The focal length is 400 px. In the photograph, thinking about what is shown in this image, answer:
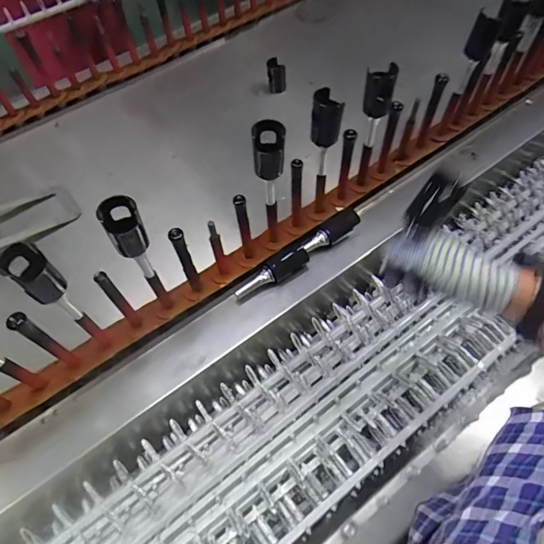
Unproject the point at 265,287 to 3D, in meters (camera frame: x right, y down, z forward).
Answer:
(-0.011, 0.025, 0.660)

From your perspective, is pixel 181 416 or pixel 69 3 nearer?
pixel 181 416

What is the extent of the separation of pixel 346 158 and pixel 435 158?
24.8 cm

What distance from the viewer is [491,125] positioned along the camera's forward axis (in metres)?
0.85

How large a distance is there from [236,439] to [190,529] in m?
0.13

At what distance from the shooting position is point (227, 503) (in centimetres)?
58.9

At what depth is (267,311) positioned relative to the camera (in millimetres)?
680

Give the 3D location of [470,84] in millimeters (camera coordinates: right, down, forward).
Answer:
(380, -360, 774)

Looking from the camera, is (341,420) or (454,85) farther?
(454,85)

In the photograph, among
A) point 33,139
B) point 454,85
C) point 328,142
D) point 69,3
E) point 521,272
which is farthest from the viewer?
point 69,3

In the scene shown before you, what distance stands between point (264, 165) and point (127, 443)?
1.542ft

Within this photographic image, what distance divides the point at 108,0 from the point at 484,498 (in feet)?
4.38

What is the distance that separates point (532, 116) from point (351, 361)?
727mm

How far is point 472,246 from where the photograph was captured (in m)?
0.76

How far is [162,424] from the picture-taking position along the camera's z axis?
2.138 ft

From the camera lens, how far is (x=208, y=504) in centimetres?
58.6

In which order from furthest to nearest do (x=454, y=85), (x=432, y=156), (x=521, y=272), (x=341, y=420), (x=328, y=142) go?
(x=432, y=156) > (x=454, y=85) > (x=341, y=420) > (x=328, y=142) > (x=521, y=272)

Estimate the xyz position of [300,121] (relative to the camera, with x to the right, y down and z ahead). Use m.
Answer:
(0.065, -0.339, 0.910)

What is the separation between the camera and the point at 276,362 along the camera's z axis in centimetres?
66.0

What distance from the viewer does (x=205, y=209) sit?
0.83 meters

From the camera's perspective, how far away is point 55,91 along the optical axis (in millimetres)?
907

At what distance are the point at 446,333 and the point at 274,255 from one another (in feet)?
1.10
